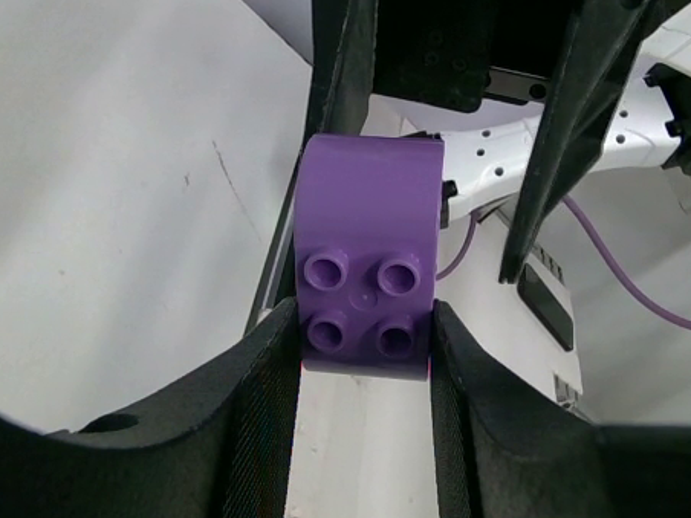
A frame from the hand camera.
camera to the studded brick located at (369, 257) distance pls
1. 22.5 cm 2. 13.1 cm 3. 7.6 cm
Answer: 2
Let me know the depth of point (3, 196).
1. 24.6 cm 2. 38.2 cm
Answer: 2
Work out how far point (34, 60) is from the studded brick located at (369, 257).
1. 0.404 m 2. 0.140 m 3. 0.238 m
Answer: 1
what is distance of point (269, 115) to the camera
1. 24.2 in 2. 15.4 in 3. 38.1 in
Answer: 1
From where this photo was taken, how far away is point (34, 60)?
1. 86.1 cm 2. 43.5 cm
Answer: 2
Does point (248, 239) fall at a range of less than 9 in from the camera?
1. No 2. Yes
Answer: 1
